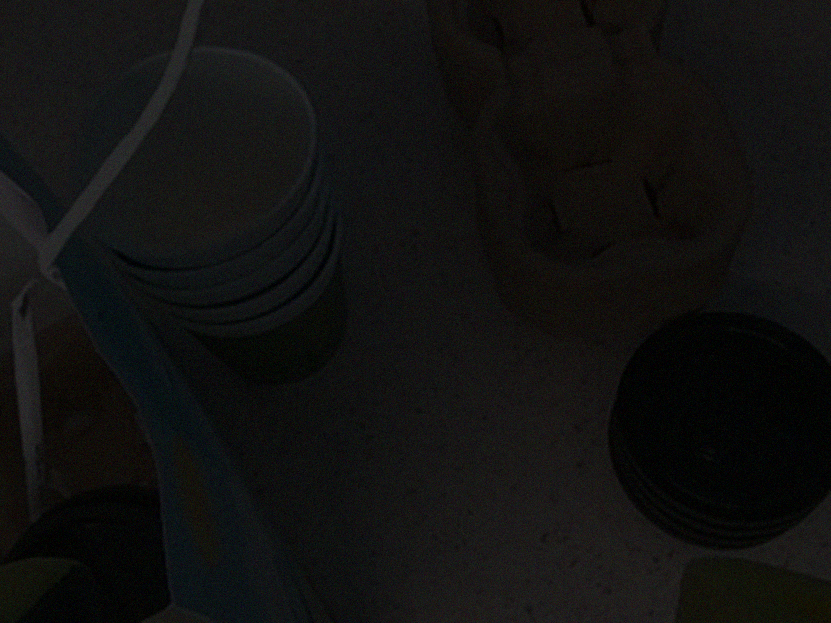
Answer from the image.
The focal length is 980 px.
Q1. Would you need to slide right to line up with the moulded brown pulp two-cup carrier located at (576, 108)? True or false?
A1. true

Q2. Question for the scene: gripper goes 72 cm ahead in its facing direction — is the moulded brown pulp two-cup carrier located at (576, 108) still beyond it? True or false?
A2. false

